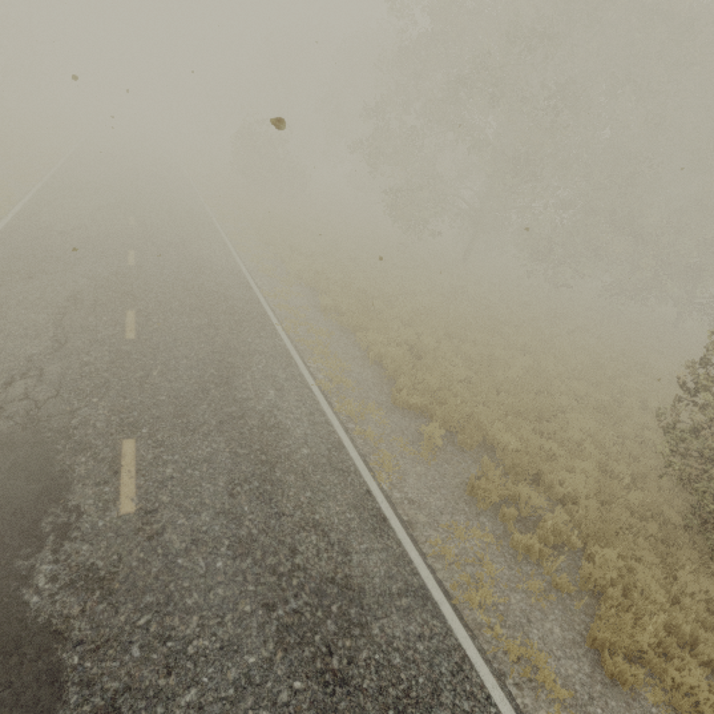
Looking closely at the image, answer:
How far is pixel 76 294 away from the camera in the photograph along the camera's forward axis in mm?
11018

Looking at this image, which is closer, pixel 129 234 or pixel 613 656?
pixel 613 656

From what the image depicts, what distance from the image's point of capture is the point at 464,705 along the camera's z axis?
4.71m

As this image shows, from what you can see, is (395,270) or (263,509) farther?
(395,270)

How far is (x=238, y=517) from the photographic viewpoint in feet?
20.2

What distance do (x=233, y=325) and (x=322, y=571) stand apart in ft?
24.5

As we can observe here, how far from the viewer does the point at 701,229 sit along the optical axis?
2036 centimetres

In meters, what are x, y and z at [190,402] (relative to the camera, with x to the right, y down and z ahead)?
(-3.07, 0.83, 8.19)

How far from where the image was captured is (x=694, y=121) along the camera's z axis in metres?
19.3

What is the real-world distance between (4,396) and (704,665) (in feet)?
37.3

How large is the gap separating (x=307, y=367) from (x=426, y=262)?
49.8 ft

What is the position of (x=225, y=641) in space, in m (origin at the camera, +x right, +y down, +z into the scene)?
(-1.37, 3.00, 4.73)

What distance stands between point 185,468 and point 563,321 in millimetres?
19313

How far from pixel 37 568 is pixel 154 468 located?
5.87 ft

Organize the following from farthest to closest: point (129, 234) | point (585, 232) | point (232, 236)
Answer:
1. point (585, 232)
2. point (232, 236)
3. point (129, 234)

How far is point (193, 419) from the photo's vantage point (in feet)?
25.5

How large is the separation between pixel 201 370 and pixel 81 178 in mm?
19924

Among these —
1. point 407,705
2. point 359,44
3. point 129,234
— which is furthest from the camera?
point 359,44

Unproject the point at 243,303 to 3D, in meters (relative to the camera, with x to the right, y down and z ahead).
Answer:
(-3.39, -1.64, 13.11)

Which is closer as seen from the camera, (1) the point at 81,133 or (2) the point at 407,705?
(2) the point at 407,705

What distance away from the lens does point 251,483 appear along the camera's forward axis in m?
6.77

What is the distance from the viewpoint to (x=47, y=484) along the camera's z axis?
236 inches
